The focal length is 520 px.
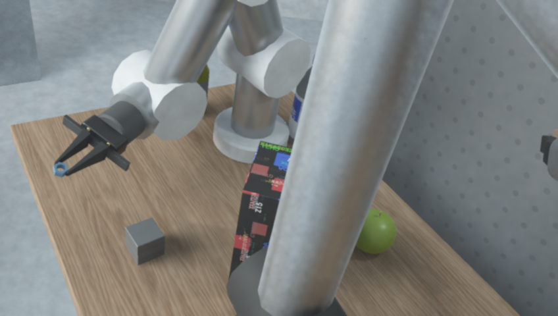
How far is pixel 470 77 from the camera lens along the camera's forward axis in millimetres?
870

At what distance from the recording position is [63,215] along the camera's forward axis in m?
0.733

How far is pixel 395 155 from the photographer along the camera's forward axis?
3.507 ft

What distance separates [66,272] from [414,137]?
0.665 metres

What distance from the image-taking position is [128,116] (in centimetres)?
72.2

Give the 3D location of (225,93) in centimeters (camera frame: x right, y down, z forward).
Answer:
(-10.7, -12.8, 103.5)

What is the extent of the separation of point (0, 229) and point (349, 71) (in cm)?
184.9

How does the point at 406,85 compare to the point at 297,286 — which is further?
the point at 297,286

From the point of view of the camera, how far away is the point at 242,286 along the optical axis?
533mm

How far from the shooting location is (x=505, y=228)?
881mm

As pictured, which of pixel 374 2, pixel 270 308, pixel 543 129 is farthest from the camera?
pixel 543 129

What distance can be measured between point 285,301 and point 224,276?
234 mm

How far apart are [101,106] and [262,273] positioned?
7.103ft

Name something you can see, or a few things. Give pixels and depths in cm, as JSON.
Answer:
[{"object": "cube", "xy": [145, 241], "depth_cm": 67.3}, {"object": "nut", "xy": [60, 166], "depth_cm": 66.2}]

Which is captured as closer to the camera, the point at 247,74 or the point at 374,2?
the point at 374,2

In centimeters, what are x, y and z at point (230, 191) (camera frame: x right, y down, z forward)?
(-7.7, 5.4, 82.4)

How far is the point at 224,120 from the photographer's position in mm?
908

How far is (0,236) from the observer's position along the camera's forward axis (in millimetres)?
1813
